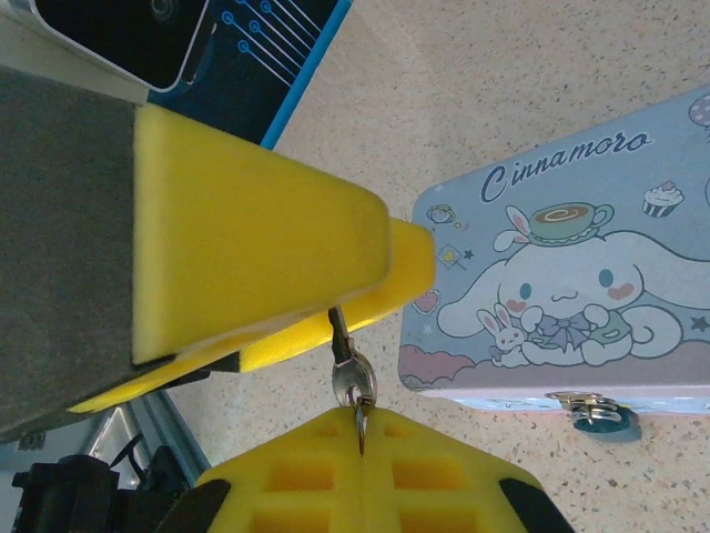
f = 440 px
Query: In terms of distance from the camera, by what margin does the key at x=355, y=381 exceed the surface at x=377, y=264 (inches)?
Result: about 1.1 inches
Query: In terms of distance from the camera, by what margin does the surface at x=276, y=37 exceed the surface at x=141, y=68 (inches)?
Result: about 23.3 inches
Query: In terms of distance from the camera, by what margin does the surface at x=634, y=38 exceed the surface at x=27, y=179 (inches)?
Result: about 9.9 inches
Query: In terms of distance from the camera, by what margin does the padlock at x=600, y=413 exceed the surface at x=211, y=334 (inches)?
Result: about 5.4 inches
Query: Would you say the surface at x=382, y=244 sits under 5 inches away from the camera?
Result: yes
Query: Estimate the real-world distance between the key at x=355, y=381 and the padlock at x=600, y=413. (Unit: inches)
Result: about 6.0 inches
